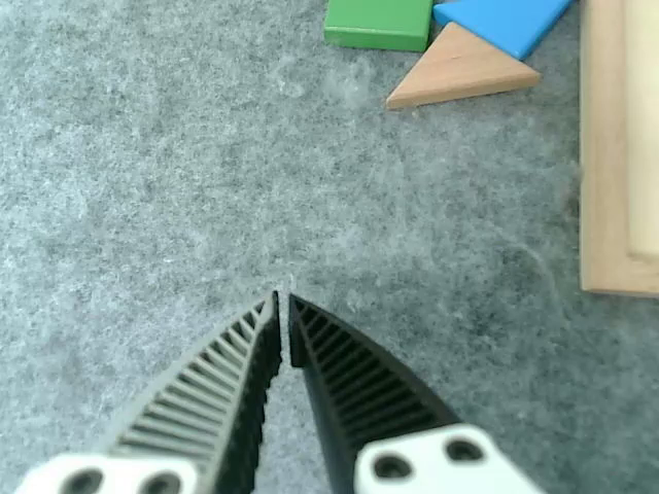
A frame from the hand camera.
Tell me the distance between the camera and point (456,40). A rough figure will do. Say it as you would aloud.
Answer:
ninety-five millimetres
Tell me the distance between the camera and point (569,377). A rough figure will do. Say it as you would aloud.
Answer:
one hundred thirteen millimetres
Tell me the distance between the camera and point (588,118). A rough figure will do. Say it as you would aloud.
Answer:
eighty-seven millimetres
